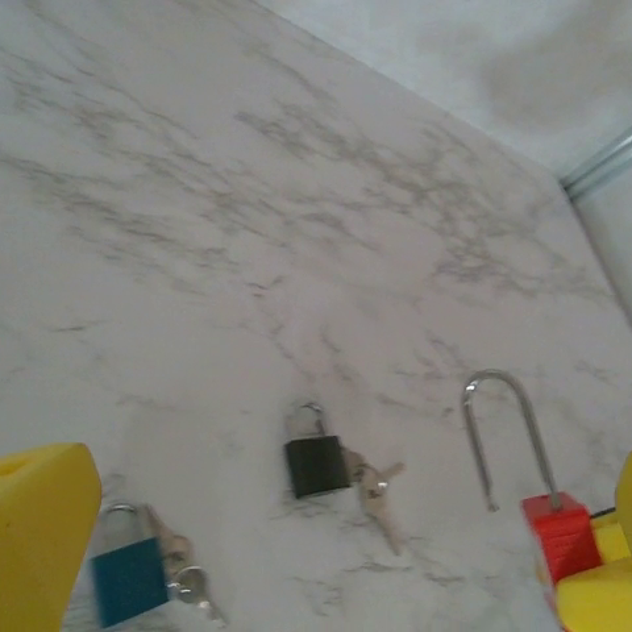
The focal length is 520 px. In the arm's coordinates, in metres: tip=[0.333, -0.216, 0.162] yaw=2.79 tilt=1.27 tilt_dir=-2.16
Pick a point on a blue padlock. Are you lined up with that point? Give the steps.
Blue padlock: at (128, 573)
Where the gripper would land if lowered straight down: (118, 586)
Gap right in the picture ≈ 0.001 m
Gap up in the picture ≈ 0.005 m
Picture right, in the arm's axes = (cos(yaw), sin(yaw)) = (cos(2.79), sin(2.79)) = (-0.939, 0.344)
Picture up, in the arm's axes = (-sin(yaw), cos(yaw)) = (-0.344, -0.939)
Move = gap right × picture right + gap up × picture up = 0.001 × (-0.939, 0.344) + 0.005 × (-0.344, -0.939) = (-0.003, -0.004) m
Target = tip + move = (0.333, -0.216) + (-0.003, -0.004) = (0.330, -0.220) m
Length of the move = √((-0.003)² + (-0.004)²) = 0.005 m
Lined up (within 0.02 m)? 0.005 < 0.02, so yes
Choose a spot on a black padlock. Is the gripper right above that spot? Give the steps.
Black padlock: at (316, 464)
Where the gripper would land if lowered straight down: (118, 586)
Gap right in the picture ≈ 0.078 m
Gap up in the picture ≈ 0.065 m
Picture right, in the arm's axes = (cos(yaw), sin(yaw)) = (cos(2.79), sin(2.79)) = (-0.939, 0.344)
Picture up, in the arm's axes = (-sin(yaw), cos(yaw)) = (-0.344, -0.939)
Move = gap right × picture right + gap up × picture up = 0.078 × (-0.939, 0.344) + 0.065 × (-0.344, -0.939) = (-0.096, -0.034) m
Target = tip + move = (0.333, -0.216) + (-0.096, -0.034) = (0.237, -0.250) m
Length of the move = √((-0.096)² + (-0.034)²) = 0.102 m
Lined up (within 0.02 m)? 0.102 ≥ 0.02, so no
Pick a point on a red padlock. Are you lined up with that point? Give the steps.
Red padlock: at (561, 528)
Where the gripper would land if lowered straight down: (118, 586)
Gap right in the picture ≈ 0.124 m
Gap up in the picture ≈ 0.021 m
Picture right, in the arm's axes = (cos(yaw), sin(yaw)) = (cos(2.79), sin(2.79)) = (-0.939, 0.344)
Picture up, in the arm's axes = (-sin(yaw), cos(yaw)) = (-0.344, -0.939)
Move = gap right × picture right + gap up × picture up = 0.124 × (-0.939, 0.344) + 0.021 × (-0.344, -0.939) = (-0.124, 0.023) m
Target = tip + move = (0.333, -0.216) + (-0.124, 0.023) = (0.209, -0.193) m
Length of the move = √((-0.124)² + 0.023²) = 0.126 m
Lined up (within 0.02 m)? 0.126 ≥ 0.02, so no
